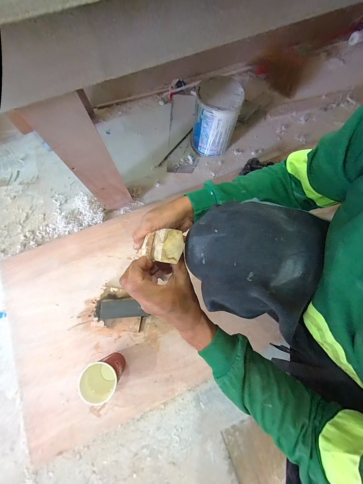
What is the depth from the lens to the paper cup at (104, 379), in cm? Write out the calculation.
Opposite edges: (114, 352), (90, 406)
Physical size parallel to the image plane ≈ 15.5 cm
Size in pixels = sqrt((114 - 90)^2 + (406 - 352)^2) = 59 px
Focal length ≈ 180 px
Distance from the camera = focal length * physical size / size in pixels = 180 * 15.5 / 59 = 47.3 cm
